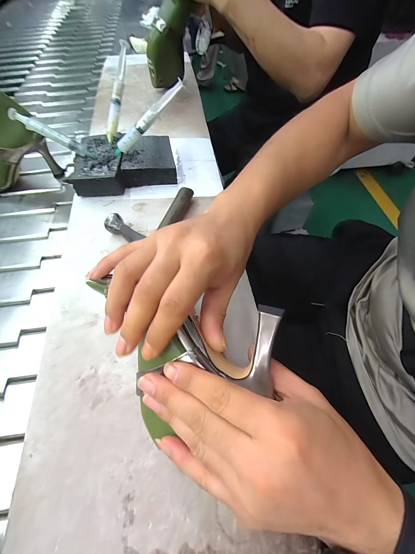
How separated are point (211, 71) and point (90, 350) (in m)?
2.89

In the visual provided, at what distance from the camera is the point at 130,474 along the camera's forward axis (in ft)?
0.64

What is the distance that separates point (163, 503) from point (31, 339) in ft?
0.87

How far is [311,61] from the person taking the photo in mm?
426

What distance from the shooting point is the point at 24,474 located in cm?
19.7

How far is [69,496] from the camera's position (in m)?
0.19

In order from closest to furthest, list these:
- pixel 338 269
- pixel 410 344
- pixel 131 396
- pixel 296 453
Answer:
pixel 296 453 → pixel 131 396 → pixel 410 344 → pixel 338 269

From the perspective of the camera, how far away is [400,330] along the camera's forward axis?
0.30m

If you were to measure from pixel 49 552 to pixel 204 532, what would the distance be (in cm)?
12.1

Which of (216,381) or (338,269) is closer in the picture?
(216,381)

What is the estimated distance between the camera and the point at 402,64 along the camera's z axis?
21.9 centimetres

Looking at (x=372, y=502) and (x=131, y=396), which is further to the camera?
(x=131, y=396)

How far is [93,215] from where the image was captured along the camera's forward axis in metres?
0.35

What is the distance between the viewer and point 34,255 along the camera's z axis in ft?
1.24

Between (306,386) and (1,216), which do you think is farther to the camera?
(1,216)

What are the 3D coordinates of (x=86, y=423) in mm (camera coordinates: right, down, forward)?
(-117, 142, 215)

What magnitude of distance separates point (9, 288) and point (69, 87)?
738 mm

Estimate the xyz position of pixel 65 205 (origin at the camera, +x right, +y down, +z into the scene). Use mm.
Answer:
(-283, -142, 442)

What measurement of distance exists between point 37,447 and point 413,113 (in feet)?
1.60

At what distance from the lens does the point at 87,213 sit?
13.82 inches

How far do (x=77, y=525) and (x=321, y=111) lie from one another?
48.7 centimetres

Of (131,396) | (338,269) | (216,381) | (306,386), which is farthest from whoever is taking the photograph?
(338,269)

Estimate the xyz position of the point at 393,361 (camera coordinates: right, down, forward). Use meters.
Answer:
(0.249, 0.113, 0.296)
